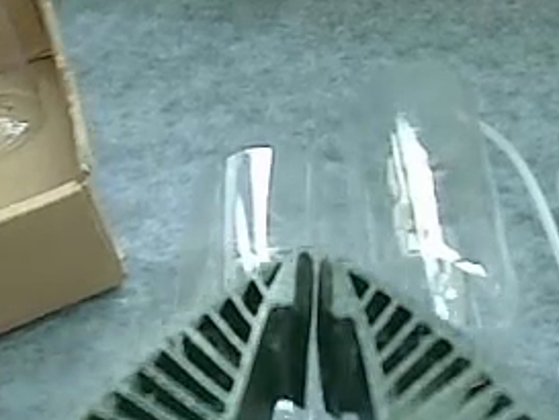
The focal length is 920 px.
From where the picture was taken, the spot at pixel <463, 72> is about 32.9 centimeters away.
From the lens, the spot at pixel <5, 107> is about 34.6 centimeters away.
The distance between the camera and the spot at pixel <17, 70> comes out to 34.5 centimeters.
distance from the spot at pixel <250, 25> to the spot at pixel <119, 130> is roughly 7.3 centimeters
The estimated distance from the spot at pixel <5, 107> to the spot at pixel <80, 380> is 12.2 centimeters.
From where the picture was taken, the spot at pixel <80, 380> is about 26.9 centimeters away.
